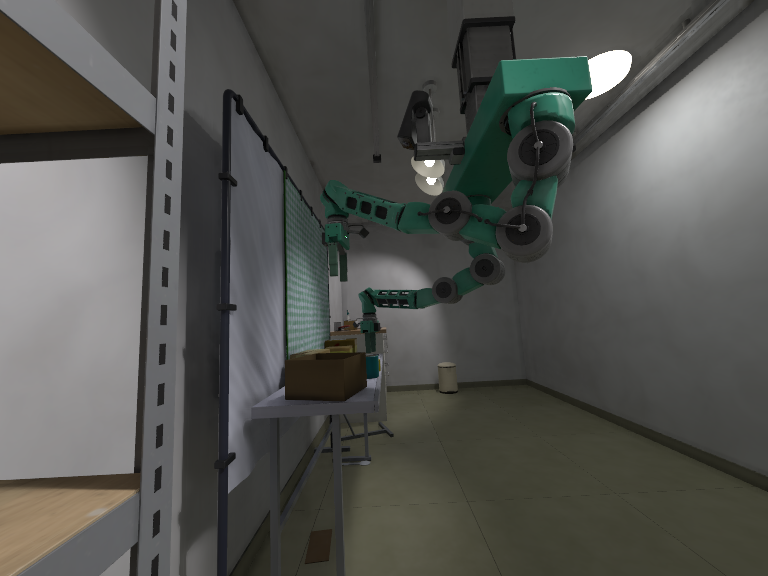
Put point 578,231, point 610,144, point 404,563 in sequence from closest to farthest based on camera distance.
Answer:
point 404,563, point 610,144, point 578,231

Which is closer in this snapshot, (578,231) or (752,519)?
(752,519)

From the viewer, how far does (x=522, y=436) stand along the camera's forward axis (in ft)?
7.815

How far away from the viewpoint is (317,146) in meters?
2.499

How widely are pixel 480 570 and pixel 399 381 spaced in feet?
9.946

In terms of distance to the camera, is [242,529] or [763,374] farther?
[763,374]

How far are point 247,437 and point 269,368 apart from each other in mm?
260

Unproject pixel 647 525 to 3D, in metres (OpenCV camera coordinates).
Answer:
(1.201, 1.082, 1.333)

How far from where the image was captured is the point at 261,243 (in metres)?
1.158

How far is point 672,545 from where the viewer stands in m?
1.214

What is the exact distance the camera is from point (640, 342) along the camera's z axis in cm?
225.2

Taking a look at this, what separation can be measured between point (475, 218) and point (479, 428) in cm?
249.4

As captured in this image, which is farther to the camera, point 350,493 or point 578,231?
point 578,231

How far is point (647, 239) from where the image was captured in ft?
7.044

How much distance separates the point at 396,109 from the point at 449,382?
10.412 ft

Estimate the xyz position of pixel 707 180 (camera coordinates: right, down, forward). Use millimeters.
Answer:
(1918, -637, 1735)

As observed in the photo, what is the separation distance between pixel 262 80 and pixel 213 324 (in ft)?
4.759

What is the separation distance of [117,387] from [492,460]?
2.132 meters

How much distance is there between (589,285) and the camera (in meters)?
2.778

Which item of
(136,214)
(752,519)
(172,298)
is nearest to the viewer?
(172,298)

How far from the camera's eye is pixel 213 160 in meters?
1.129

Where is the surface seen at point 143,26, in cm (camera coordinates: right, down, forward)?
(-67.0, -72.9, 81.6)

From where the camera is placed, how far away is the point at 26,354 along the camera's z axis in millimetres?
512
